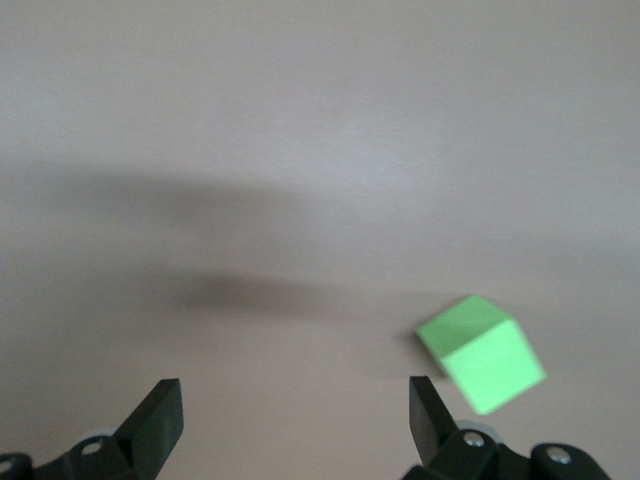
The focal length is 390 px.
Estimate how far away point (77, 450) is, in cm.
10.1
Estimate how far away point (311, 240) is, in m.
0.321
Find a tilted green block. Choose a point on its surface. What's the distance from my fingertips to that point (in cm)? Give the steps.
Where the fingertips would meet: pixel (296, 382), depth ≈ 16.4 cm
Tilted green block: pixel (485, 354), depth ≈ 28.6 cm
Ahead = object depth − fingertip depth = 28.6 − 16.4 = 12.2 cm
Right of the fingertips ≈ 13.2 cm
Down from the fingertips ≈ 2.4 cm
Distance = √(ahead² + right² + down²) = √(12.2² + 13.2² + 2.4²) = 18.1 cm
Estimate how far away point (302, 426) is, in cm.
34.6
